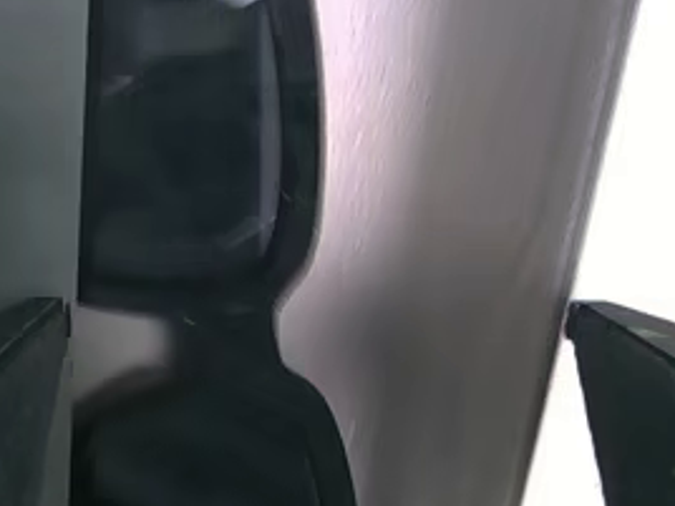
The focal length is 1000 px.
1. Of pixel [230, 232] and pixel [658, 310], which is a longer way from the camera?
Pixel [658, 310]
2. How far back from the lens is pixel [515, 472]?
15 centimetres
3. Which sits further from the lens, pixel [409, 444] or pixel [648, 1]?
Pixel [648, 1]
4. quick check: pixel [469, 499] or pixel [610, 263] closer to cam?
Pixel [469, 499]
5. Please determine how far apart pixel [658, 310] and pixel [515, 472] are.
11 centimetres
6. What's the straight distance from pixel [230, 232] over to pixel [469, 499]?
6 centimetres
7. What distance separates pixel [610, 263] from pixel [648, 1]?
6 centimetres
